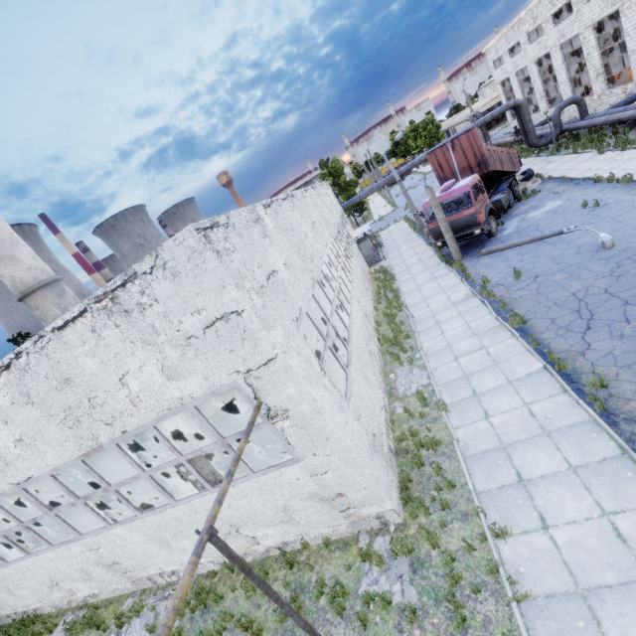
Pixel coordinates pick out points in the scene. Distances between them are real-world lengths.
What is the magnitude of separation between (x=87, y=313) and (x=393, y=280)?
18.5m

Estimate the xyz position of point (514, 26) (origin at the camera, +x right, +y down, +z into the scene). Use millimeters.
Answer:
(20714, -30783, 33562)

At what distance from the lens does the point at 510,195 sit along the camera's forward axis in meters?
20.9

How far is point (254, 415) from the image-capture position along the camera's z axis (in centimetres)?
614

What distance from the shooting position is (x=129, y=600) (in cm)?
1026

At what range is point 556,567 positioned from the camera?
18.1 feet

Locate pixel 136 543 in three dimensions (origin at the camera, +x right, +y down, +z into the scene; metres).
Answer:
(-5.30, 6.57, 9.29)

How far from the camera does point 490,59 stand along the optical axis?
134 feet

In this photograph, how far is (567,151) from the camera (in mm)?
23766

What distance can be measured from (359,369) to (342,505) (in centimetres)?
389

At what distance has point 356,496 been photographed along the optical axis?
293 inches

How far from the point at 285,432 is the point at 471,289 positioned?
1174cm

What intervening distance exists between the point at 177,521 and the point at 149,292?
6653 millimetres

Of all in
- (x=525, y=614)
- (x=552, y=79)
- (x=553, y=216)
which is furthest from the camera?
(x=552, y=79)

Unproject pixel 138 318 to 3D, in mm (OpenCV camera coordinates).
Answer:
(-3402, 9, 6031)

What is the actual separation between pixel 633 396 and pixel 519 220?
1464cm

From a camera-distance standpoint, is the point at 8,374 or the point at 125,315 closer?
the point at 125,315

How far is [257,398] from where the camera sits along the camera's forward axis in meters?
6.54

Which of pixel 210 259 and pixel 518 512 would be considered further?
pixel 518 512

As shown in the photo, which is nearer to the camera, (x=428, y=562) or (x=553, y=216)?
(x=428, y=562)

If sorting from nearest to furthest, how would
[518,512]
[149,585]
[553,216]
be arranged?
[518,512]
[149,585]
[553,216]

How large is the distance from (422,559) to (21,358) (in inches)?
376

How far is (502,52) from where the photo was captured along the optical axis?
3766 centimetres
